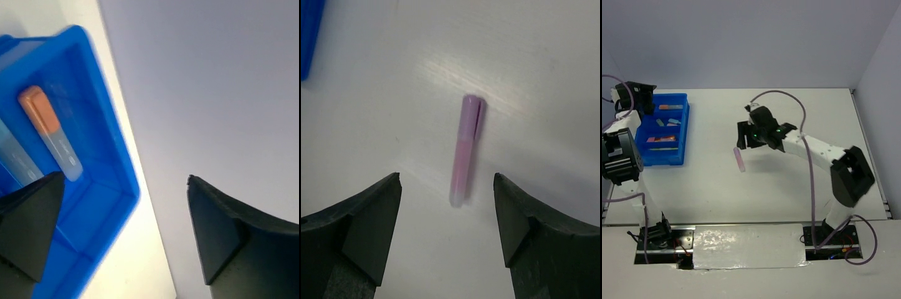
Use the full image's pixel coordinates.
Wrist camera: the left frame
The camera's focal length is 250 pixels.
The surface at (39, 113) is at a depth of 21.5 cm.
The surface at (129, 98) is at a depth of 36.0 cm.
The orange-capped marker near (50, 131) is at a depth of 23.0 cm.
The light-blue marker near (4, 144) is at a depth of 18.8 cm.
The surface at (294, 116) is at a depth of 26.3 cm.
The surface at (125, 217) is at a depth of 26.4 cm.
